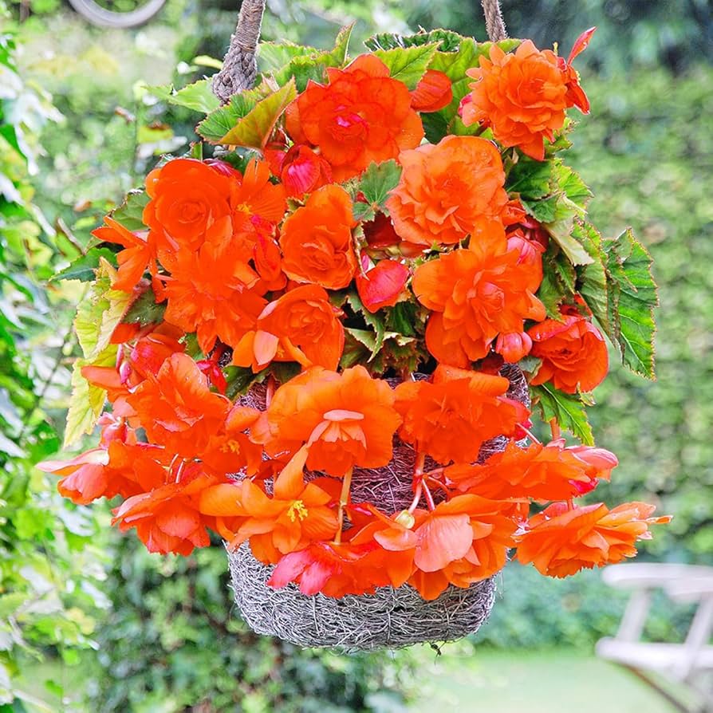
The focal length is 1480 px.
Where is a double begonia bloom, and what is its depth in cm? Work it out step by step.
Pixel: (446, 544)
Endpoints: (353, 542), (514, 529)
Size in the image = sqrt((514 - 353)^2 + (542 - 529)^2) = 162 px
Actual size ≈ 9.9 cm
Depth = focal length * actual size / size in the image = 1480 * 9.9 / 162 = 90.4 cm
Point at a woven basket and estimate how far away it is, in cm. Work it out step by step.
Pixel: (379, 606)
Endpoints: (269, 635), (527, 403)
Size in the image = sqrt((527 - 269)^2 + (635 - 403)^2) = 347 px
Actual size ≈ 24.1 cm
Depth = focal length * actual size / size in the image = 1480 * 24.1 / 347 = 102.8 cm
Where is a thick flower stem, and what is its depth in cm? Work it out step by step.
Pixel: (343, 504)
Endpoints: (336, 544), (349, 468)
Size in the image = sqrt((349 - 336)^2 + (544 - 468)^2) = 77 px
Actual size ≈ 4.8 cm
Depth = focal length * actual size / size in the image = 1480 * 4.8 / 77 = 92.3 cm
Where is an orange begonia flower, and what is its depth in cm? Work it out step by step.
Pixel: (535, 472)
Endpoints: (447, 480), (616, 464)
Size in the image = sqrt((616 - 447)^2 + (480 - 464)^2) = 170 px
Actual size ≈ 10.8 cm
Depth = focal length * actual size / size in the image = 1480 * 10.8 / 170 = 94.0 cm
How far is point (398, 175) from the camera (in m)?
0.959
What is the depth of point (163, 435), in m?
0.937
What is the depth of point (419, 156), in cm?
94.9
